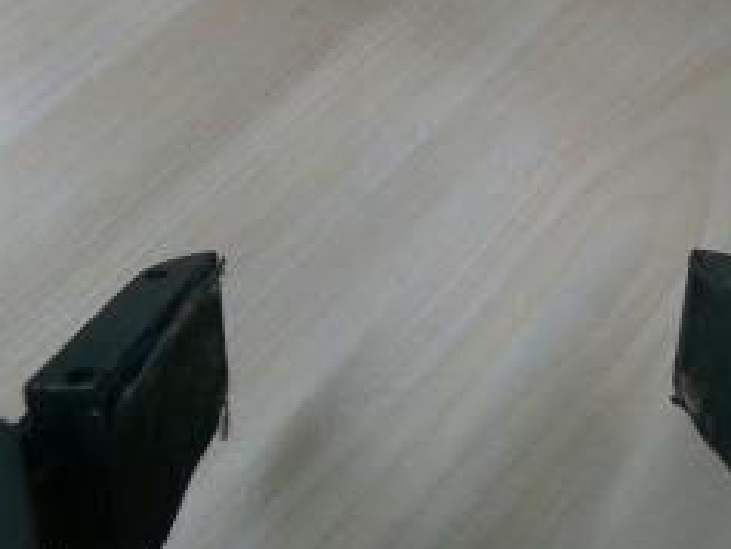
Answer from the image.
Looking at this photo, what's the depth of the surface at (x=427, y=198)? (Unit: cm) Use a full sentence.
In this image, the depth of the surface at (x=427, y=198) is roughly 14.4 cm.
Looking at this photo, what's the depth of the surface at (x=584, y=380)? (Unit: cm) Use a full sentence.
The distance between the lens and the surface at (x=584, y=380) is 12.2 cm.
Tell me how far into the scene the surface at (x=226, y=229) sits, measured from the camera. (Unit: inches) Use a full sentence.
The surface at (x=226, y=229) appears at a camera distance of 5.8 in.
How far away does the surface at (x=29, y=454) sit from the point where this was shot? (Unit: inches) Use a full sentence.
In camera coordinates, the surface at (x=29, y=454) has a depth of 2.7 in.
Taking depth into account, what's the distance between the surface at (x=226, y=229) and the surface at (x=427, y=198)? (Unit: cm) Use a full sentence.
The estimated distance from the surface at (x=427, y=198) to the surface at (x=226, y=229) is 4.4 cm.
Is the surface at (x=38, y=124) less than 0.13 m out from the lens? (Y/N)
N
